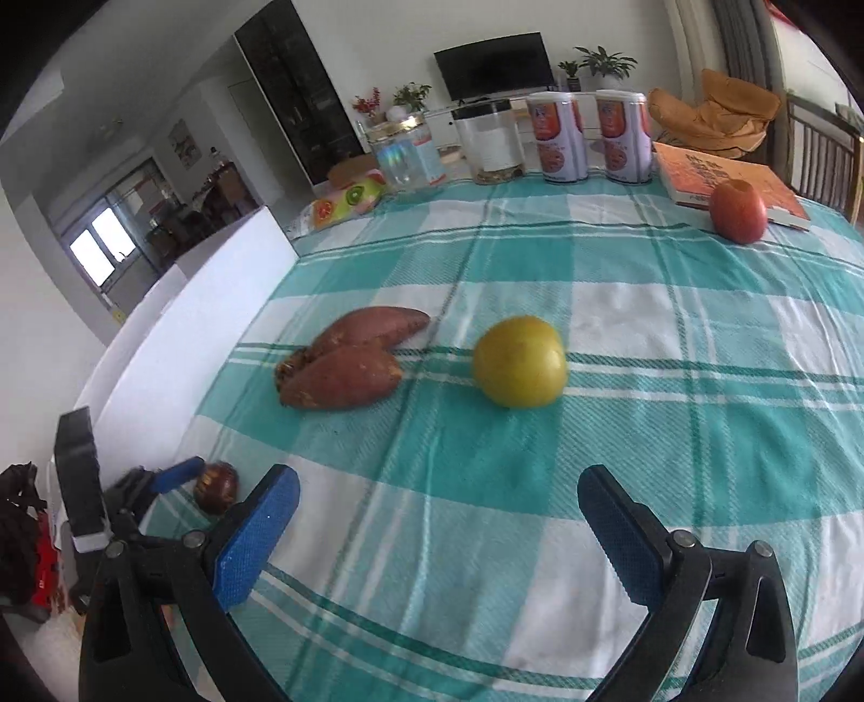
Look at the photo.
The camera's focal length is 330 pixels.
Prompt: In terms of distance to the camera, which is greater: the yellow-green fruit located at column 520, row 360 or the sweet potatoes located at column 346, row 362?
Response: the sweet potatoes

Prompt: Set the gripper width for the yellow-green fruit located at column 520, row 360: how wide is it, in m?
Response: about 0.049 m

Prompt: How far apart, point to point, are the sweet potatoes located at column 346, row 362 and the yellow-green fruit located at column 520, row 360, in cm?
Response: about 10.5 cm

